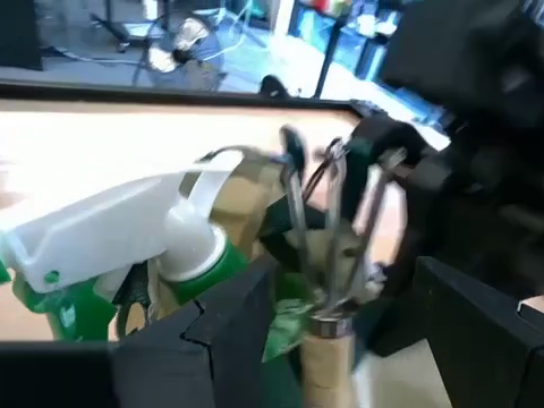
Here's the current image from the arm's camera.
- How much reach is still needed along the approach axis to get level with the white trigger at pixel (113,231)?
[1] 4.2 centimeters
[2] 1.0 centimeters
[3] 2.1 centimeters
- [2]
